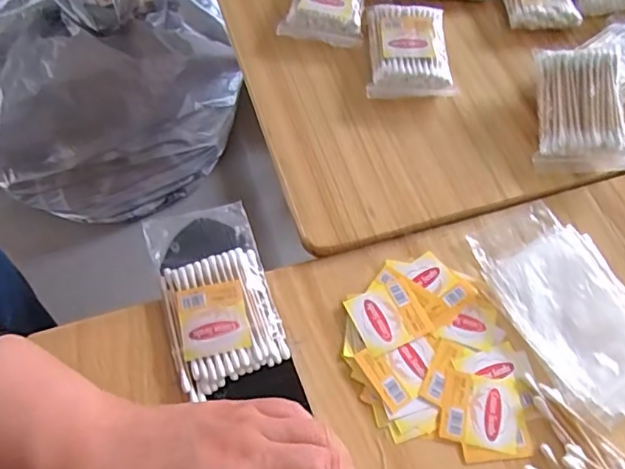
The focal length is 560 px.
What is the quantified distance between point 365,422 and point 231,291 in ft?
0.35

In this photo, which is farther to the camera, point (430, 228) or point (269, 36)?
point (269, 36)

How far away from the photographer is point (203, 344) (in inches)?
12.52

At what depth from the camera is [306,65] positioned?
1.384 feet

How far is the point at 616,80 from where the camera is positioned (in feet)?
1.27

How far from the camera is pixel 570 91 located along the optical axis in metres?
0.39

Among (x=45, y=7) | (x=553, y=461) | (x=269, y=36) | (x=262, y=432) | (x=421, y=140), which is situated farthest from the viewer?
(x=45, y=7)

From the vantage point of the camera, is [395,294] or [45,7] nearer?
[395,294]

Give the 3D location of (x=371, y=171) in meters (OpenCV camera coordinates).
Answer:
(0.041, -0.043, 0.381)

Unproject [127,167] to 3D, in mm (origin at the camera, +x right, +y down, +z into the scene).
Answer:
(-297, -107, 894)

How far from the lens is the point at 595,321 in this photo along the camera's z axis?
1.093ft

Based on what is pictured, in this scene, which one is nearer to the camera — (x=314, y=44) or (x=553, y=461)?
(x=553, y=461)

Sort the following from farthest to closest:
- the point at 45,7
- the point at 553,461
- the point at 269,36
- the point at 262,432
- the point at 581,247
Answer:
the point at 45,7, the point at 269,36, the point at 581,247, the point at 553,461, the point at 262,432

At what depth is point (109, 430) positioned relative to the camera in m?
0.25

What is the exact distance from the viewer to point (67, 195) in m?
0.86

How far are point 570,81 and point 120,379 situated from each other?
1.157ft

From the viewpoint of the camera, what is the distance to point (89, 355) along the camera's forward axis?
322 mm

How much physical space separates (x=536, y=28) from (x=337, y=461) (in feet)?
1.21

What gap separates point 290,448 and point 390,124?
9.41 inches

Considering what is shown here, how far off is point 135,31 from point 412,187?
0.60 meters

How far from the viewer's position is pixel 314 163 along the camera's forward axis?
382 mm

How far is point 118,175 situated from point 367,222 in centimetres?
64.4

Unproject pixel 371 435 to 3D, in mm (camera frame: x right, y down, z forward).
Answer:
(33, 111, 308)
